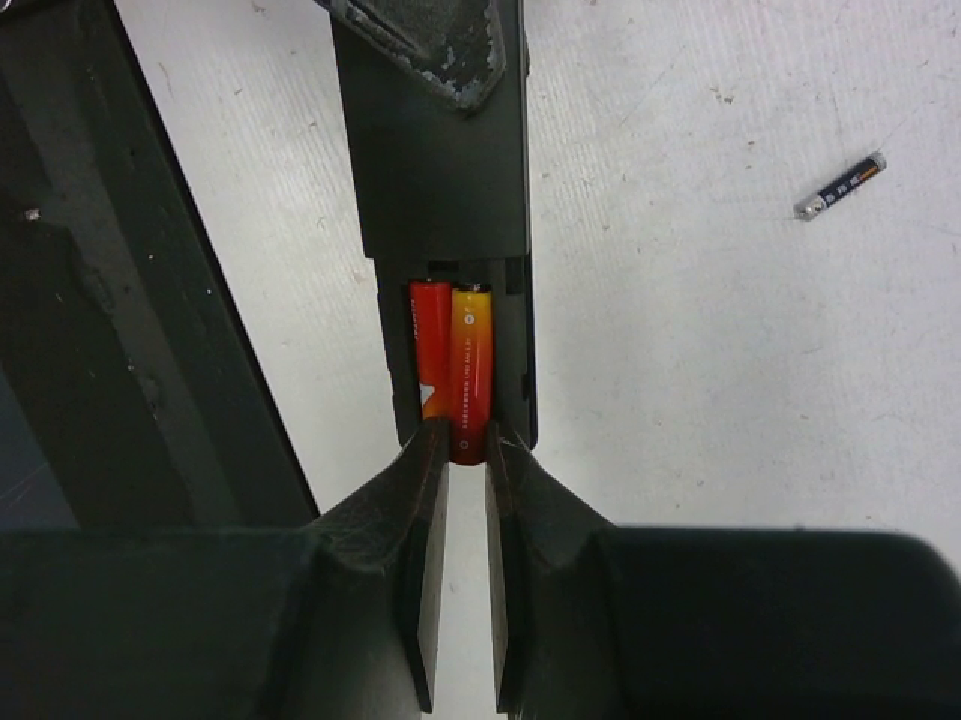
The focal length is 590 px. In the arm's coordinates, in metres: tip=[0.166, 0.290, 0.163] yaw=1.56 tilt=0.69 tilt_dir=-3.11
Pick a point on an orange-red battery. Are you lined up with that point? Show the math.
Orange-red battery: pixel (472, 318)
Going straight down, the gripper lands at: (481, 338)
Offset right in the image ≈ 0.002 m
Offset up in the image ≈ 0.030 m
Image right, in the arm's axes = (cos(yaw), sin(yaw)) = (cos(1.56), sin(1.56)) = (0.011, 1.000)
Image up, in the arm's axes = (-sin(yaw), cos(yaw)) = (-1.000, 0.011)
Move = offset right · image right + offset up · image up = 0.002 · (0.011, 1.000) + 0.030 · (-1.000, 0.011) = (-0.030, 0.002) m
Target = tip + move = (0.166, 0.290) + (-0.030, 0.002) = (0.136, 0.292) m
Length of the move = √((-0.030)² + 0.002²) = 0.030 m
Lined up (within 0.02 m)? 0.030 ≥ 0.02, so no
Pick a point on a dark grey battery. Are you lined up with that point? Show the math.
Dark grey battery: pixel (838, 188)
Going straight down, the gripper lands at: (481, 338)
Offset right in the image ≈ 0.170 m
Offset up in the image ≈ 0.075 m
Image right, in the arm's axes = (cos(yaw), sin(yaw)) = (cos(1.56), sin(1.56)) = (0.011, 1.000)
Image up, in the arm's axes = (-sin(yaw), cos(yaw)) = (-1.000, 0.011)
Move = offset right · image right + offset up · image up = 0.170 · (0.011, 1.000) + 0.075 · (-1.000, 0.011) = (-0.073, 0.171) m
Target = tip + move = (0.166, 0.290) + (-0.073, 0.171) = (0.093, 0.461) m
Length of the move = √((-0.073)² + 0.171²) = 0.186 m
Lined up (within 0.02 m)? 0.186 ≥ 0.02, so no
